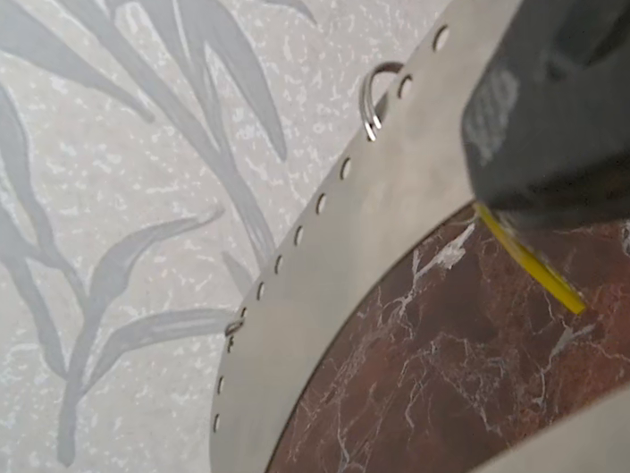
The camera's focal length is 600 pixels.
The point at (82, 366) is at a depth of four hundred seventy-three millimetres.
The point at (582, 20) is at a depth of sixty millimetres.
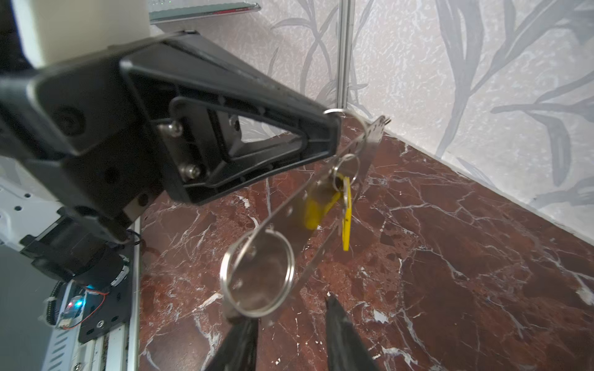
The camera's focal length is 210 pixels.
The point at (498, 266) is at a depth of three hundred forty millimetres.
The point at (43, 324) is at a depth of three hundred fifty-four millimetres.
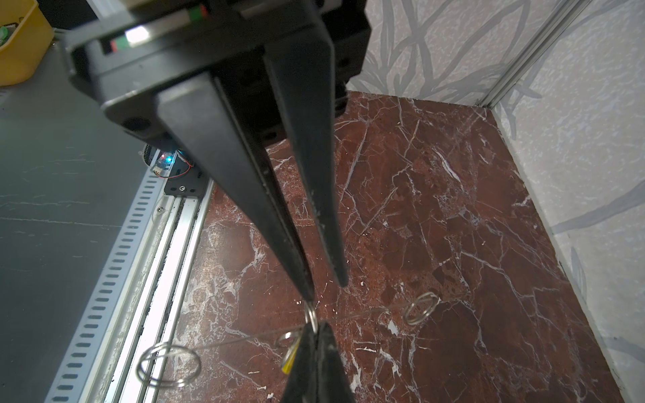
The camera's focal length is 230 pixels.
The point at (185, 316) is at a depth of three hundred forty-six millimetres.
The point at (575, 282) is at a depth of four hundred fifty-five millimetres.
